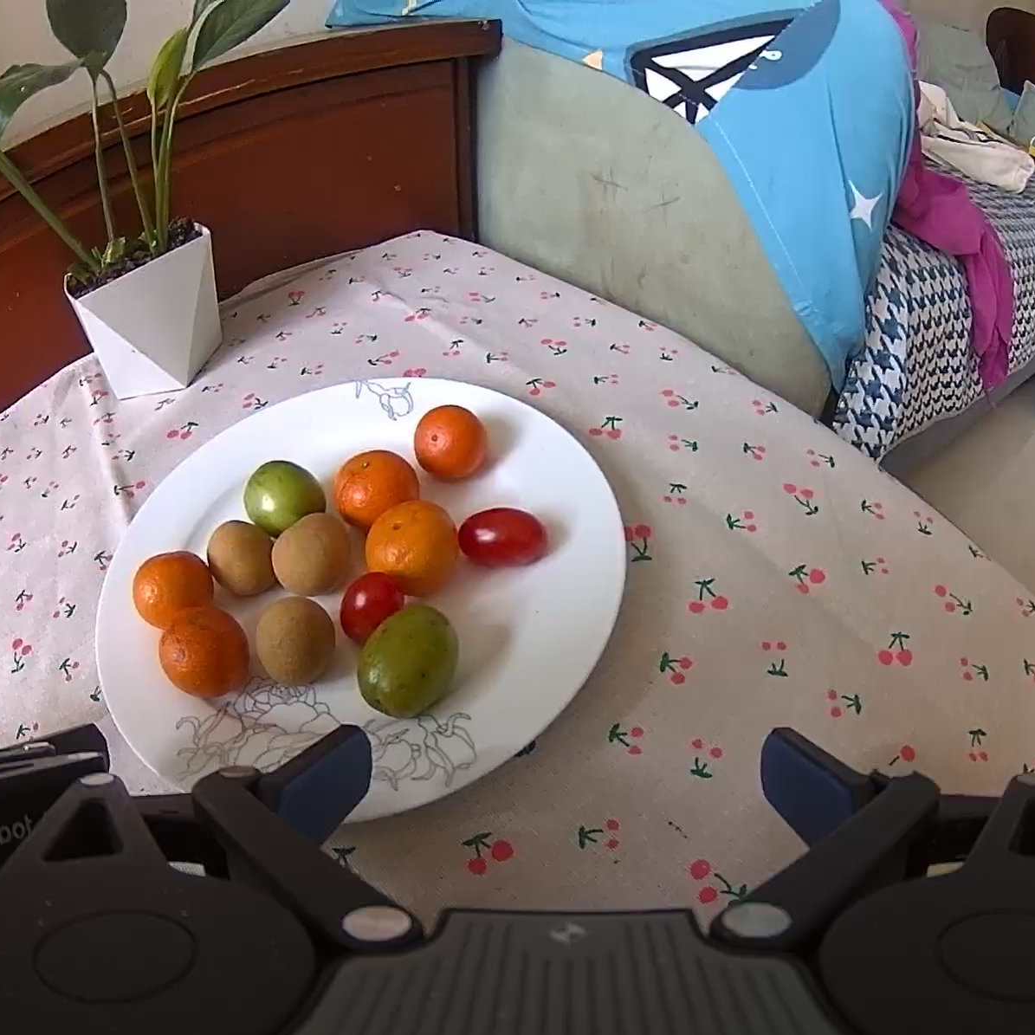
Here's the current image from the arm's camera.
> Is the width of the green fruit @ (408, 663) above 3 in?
No.
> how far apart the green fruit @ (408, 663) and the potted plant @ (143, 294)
10.7 in.
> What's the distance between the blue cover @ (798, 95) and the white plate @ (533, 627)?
11.2 in.
